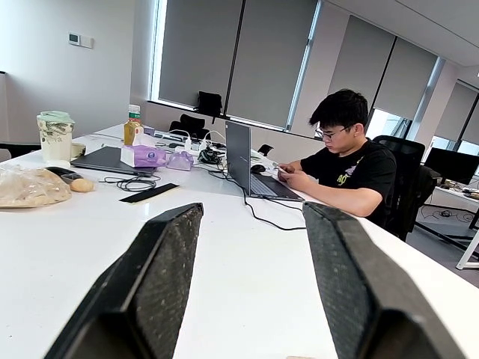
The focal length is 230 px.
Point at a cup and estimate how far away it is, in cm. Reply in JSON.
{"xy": [55, 123], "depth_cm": 64.9}
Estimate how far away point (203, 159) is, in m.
1.143
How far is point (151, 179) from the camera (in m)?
0.756
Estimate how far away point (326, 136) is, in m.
1.012
